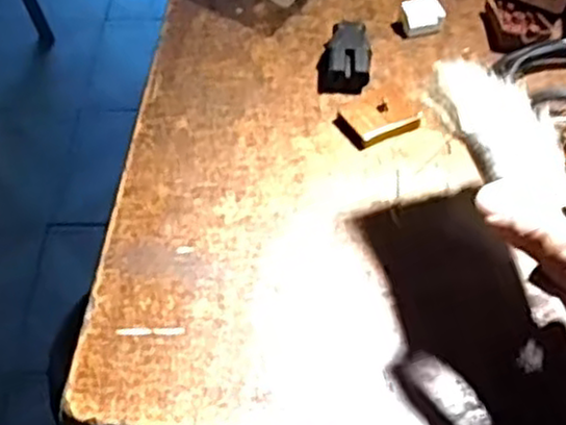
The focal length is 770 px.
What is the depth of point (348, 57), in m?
0.44
